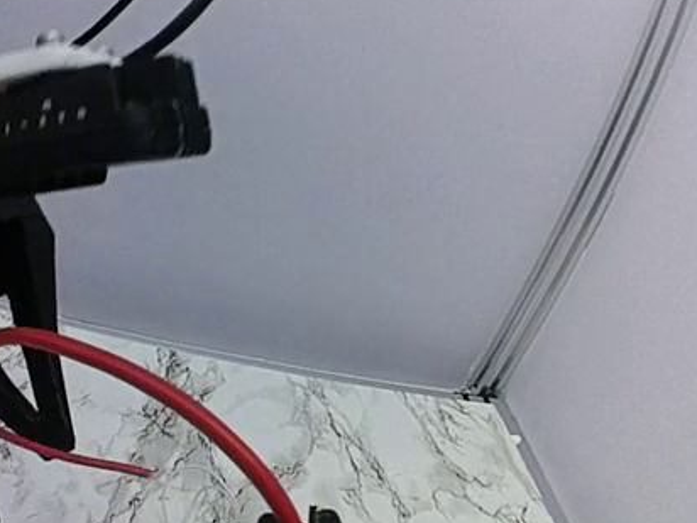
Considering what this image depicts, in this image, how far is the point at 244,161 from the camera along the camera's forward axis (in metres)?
0.514

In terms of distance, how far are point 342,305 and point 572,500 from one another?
1.027 ft

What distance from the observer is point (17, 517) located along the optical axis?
0.304 meters

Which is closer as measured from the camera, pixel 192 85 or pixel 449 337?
pixel 192 85

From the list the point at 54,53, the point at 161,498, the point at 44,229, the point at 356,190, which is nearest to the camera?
the point at 54,53

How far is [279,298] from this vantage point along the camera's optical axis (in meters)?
0.590

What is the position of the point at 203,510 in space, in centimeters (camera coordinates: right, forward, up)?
(-9.8, 37.5, -17.5)

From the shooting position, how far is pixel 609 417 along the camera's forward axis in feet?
1.680

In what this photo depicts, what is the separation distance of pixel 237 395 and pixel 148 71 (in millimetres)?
420

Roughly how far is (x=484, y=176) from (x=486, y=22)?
0.503 feet

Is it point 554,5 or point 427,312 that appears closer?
point 554,5

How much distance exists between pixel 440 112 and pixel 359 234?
0.142m

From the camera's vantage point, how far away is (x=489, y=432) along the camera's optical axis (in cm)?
58.3

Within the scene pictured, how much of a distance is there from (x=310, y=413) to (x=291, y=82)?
294 millimetres

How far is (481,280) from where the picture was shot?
0.632 m

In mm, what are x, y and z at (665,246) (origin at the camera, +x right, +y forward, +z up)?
(300, 496, 12)

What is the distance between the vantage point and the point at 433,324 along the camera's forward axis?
0.647 meters

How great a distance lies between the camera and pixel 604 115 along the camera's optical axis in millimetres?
565

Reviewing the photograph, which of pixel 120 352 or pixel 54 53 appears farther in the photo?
pixel 120 352

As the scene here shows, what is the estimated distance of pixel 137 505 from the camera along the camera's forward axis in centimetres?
35.6

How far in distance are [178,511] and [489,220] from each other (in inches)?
16.18

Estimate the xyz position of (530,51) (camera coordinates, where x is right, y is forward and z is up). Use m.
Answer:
(0.177, 0.517, 0.198)

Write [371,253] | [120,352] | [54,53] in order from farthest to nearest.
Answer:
1. [371,253]
2. [120,352]
3. [54,53]
